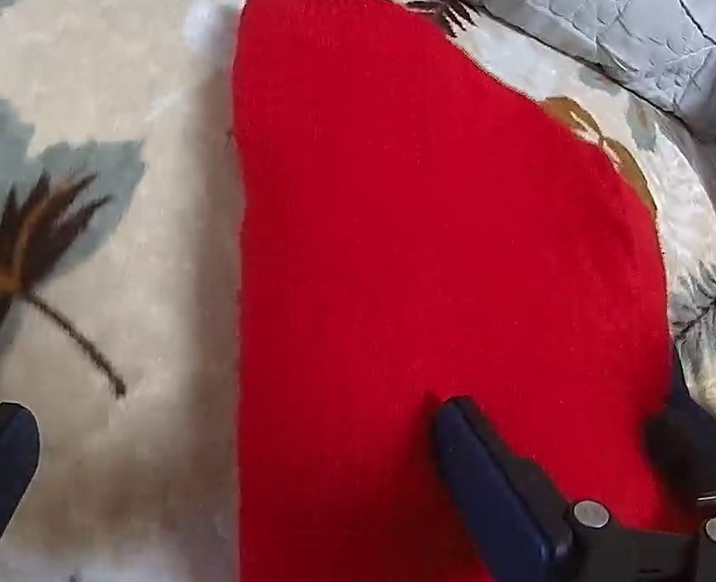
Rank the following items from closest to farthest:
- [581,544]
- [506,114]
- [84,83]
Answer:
[581,544] < [84,83] < [506,114]

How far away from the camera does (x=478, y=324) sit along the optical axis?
0.494 ft

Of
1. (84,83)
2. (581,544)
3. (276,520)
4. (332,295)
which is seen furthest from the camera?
(84,83)

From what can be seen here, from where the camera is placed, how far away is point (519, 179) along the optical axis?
0.183 meters

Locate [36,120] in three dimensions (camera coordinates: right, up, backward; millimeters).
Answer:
(-114, 63, -157)

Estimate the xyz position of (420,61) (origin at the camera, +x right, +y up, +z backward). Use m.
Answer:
(0.026, 0.084, -0.182)

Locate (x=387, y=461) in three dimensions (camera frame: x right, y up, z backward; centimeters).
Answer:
(0.8, -4.1, -12.2)

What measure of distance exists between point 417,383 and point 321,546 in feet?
0.154

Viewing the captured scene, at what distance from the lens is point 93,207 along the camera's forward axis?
6.12 inches

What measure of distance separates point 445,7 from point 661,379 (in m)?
0.252

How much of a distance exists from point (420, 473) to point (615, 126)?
0.324 m

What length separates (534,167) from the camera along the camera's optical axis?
0.620 feet

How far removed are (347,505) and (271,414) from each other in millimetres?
29

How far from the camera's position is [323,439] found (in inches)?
4.75

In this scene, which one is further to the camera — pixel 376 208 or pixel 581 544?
pixel 376 208

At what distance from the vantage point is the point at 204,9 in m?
0.213

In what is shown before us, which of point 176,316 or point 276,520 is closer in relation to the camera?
point 276,520

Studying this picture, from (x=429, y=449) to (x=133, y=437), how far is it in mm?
81

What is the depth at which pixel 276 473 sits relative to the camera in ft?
0.383

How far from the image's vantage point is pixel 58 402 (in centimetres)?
12.8

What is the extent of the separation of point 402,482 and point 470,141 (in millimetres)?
117

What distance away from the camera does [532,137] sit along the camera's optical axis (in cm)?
19.6

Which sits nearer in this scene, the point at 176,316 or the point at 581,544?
the point at 581,544
